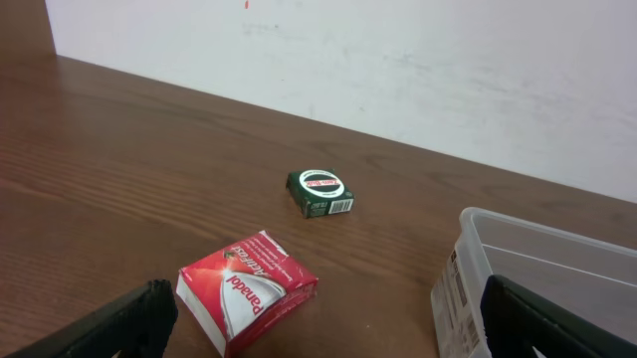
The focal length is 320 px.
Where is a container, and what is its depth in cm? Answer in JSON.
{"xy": [575, 268], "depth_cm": 29.2}
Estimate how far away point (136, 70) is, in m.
0.608
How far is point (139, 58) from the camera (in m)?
0.595
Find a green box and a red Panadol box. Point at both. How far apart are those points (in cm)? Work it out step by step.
Green box: at (321, 194), depth ≈ 37.5 cm
Red Panadol box: at (246, 283), depth ≈ 24.1 cm
Offset in the image plane ≈ 8.4 cm
Depth offset = 37.5 - 24.1 = 13.4 cm
Total distance = sqrt(offset in the image plane^2 + depth offset^2) = sqrt(8.4^2 + 13.4^2) = 15.8 cm
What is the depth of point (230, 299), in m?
0.228
